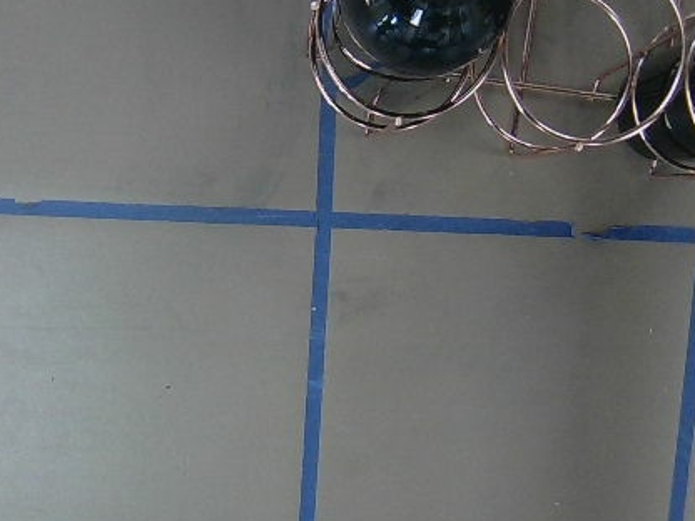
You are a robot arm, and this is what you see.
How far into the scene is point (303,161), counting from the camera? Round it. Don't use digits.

Forty-seven centimetres.

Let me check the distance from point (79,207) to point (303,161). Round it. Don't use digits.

Fourteen centimetres.

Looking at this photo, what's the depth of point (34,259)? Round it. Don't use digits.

Forty-seven centimetres.

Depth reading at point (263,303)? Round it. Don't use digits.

Forty-eight centimetres.

